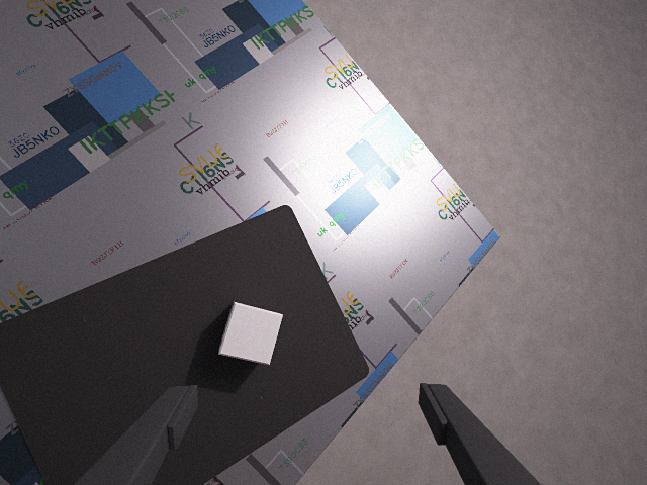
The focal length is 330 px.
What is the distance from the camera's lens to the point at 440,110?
1.380m

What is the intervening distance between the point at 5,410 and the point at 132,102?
30.9cm

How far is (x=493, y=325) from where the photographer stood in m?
1.292

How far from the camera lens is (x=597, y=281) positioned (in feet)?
4.858

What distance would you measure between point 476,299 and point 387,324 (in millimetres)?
1035

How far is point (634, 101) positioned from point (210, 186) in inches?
91.81

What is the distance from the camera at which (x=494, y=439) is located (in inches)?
3.36

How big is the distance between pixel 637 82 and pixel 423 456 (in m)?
2.168

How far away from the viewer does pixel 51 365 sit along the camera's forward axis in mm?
299

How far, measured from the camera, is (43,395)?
0.965ft

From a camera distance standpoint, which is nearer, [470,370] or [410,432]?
[410,432]

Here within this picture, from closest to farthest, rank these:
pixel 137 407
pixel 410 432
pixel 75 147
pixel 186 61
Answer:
pixel 137 407, pixel 75 147, pixel 186 61, pixel 410 432

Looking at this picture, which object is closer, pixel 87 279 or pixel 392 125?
pixel 87 279

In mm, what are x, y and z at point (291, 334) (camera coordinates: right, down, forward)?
(-34, 100, 362)

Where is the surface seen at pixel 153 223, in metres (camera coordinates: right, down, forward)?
(-0.175, -0.019, 0.343)

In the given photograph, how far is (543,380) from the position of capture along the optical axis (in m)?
1.318

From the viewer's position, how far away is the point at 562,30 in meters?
1.675
